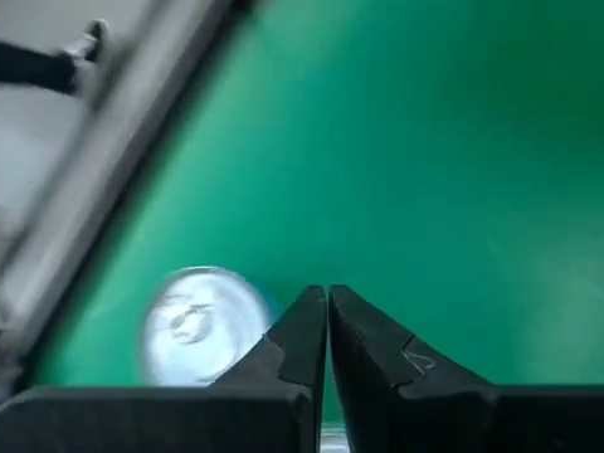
Estimate how far from the lens point column 480, row 344 is. Reply in plain English.
=> 21.3 cm.
what depth is point column 437, row 88 at
Reply in plain English.
=> About 24.6 cm.
Point column 424, row 58 is how far from point column 480, row 344? Reply in plain English.
=> About 16.9 cm.
the depth at point column 215, row 144? Reply in plain English.
=> The depth is 28.7 cm.
Point column 274, row 220: more than 39 cm from the lens or not? Yes or no?
=> no
